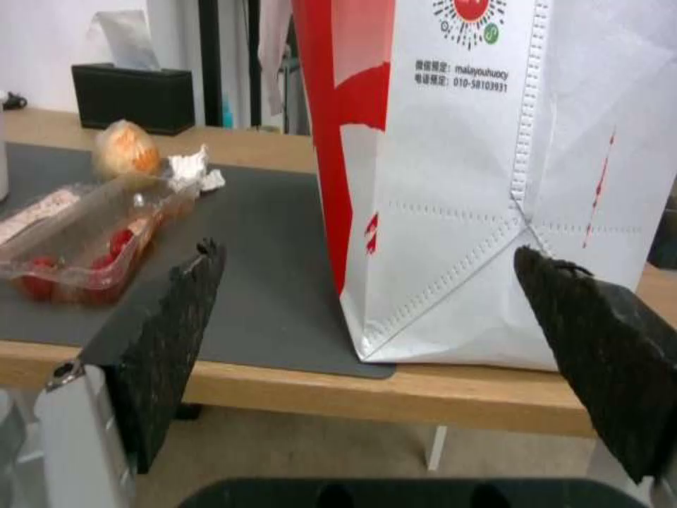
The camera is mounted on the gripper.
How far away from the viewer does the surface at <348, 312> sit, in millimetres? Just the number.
274

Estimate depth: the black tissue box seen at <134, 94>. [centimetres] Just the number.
71

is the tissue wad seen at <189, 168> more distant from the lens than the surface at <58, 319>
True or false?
True.

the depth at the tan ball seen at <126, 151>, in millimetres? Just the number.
468

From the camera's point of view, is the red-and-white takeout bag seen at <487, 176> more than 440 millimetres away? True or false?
False.

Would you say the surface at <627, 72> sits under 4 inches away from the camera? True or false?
False.

